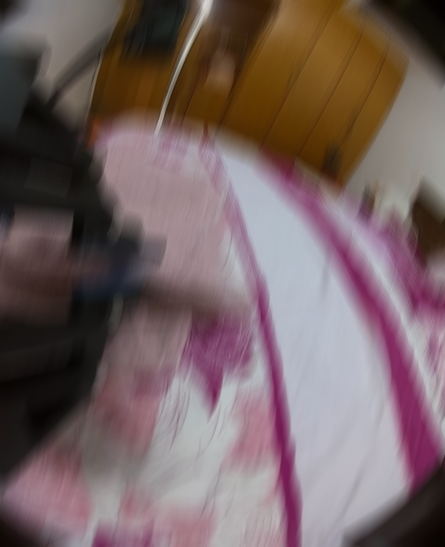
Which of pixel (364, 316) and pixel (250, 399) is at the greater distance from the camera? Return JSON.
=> {"answer": "pixel (364, 316)"}
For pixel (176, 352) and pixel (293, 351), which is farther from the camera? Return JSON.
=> {"answer": "pixel (293, 351)"}
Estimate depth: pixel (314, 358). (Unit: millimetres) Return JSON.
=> {"answer_mm": 195}
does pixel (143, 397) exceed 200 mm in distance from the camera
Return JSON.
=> {"answer": false}
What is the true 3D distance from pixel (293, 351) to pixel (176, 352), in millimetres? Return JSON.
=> {"answer_mm": 126}
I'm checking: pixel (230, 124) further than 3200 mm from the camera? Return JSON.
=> {"answer": false}
